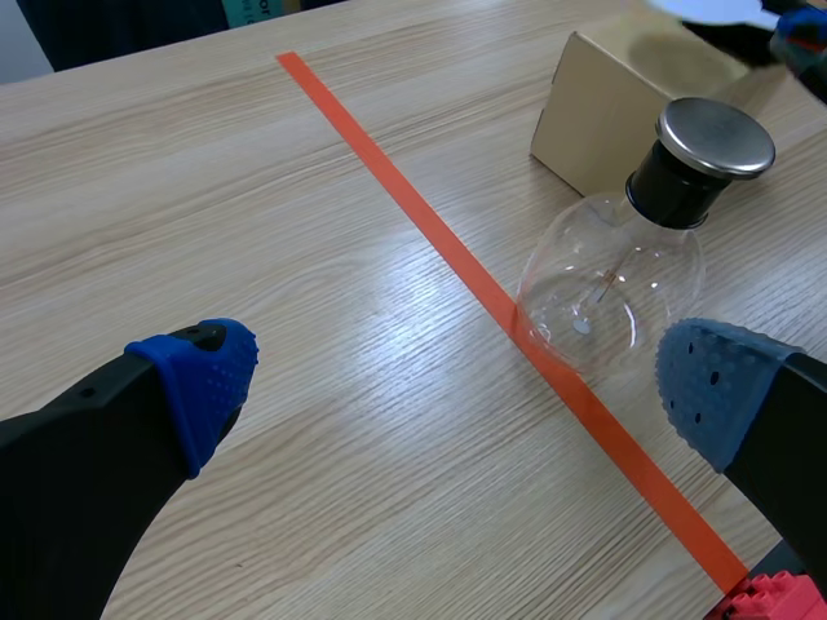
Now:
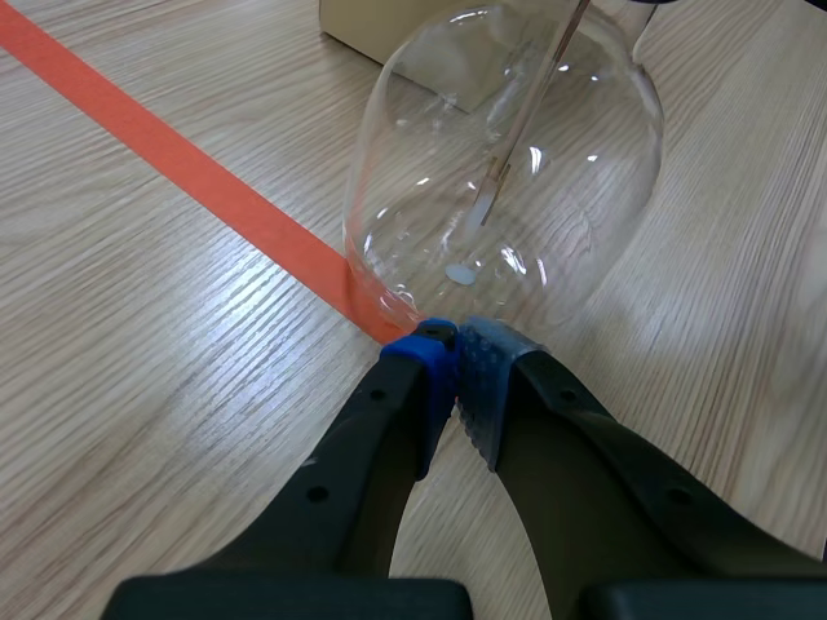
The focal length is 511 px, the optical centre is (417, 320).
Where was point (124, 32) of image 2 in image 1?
[415, 147]
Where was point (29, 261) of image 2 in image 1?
[358, 276]
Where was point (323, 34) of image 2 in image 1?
[531, 155]
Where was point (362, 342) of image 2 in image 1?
[514, 353]
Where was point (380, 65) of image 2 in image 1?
[564, 180]
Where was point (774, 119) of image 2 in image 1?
out of view
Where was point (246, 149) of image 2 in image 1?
[471, 229]
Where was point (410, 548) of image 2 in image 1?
[516, 462]
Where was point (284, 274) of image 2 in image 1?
[480, 307]
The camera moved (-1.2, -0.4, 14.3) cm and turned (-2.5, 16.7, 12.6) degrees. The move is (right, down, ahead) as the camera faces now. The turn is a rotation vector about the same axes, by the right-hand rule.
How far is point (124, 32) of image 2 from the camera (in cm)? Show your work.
Match in image 1: (415, 147)
Lens distortion: small
Without the rotation = (415, 147) rotated by (2.5, -16.7, -12.6) degrees = (217, 133)
Shift in y = 133 − 32 = 101 px
Pixels from centre = 133 − 320 = -187 px
Depth = (focal length × move down − pixels from centre × move ahead) / shift = (511 × (-0.4) − (-187) × 14.3) / 101 = (-204.4 − (-2674.1)) / 101 = 2469.7 / 101 = 24.5 cm
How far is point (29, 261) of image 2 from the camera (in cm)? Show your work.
Match in image 1: (358, 276)
Lens distortion: small
Without the rotation = (358, 276) rotated by (2.5, -16.7, -12.6) degrees = (186, 281)
Shift in x = 186 − 29 = 157 px
Pixels from centre = 186 − 417 = -231 px
Depth = (focal length × move right − pixels from centre × move ahead) / shift = (511 × (-1.2) − (-231) × 14.3) / 157 = (-613.2 − (-3303.3)) / 157 = 2690.1 / 157 = 17.1 cm
